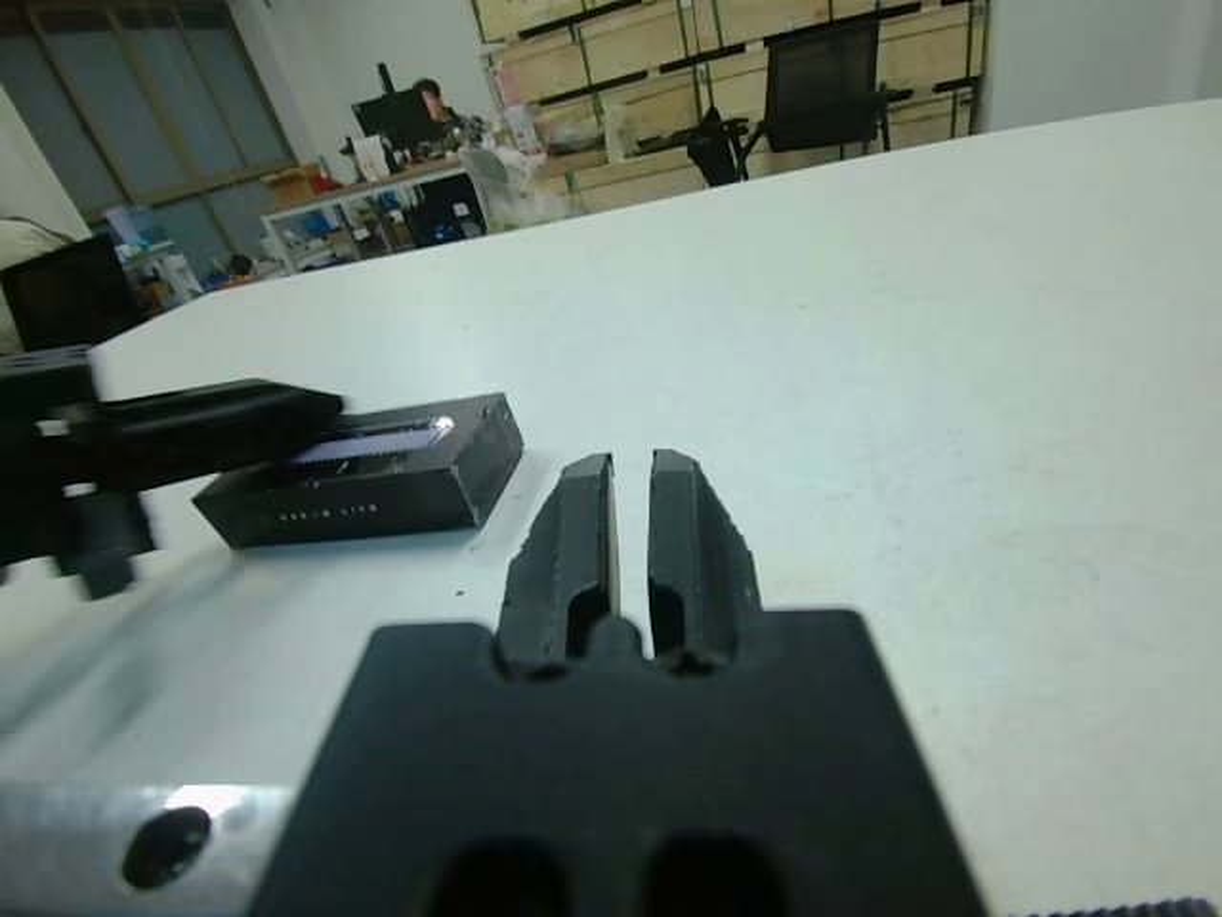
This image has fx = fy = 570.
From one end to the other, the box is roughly 5.2 inches.
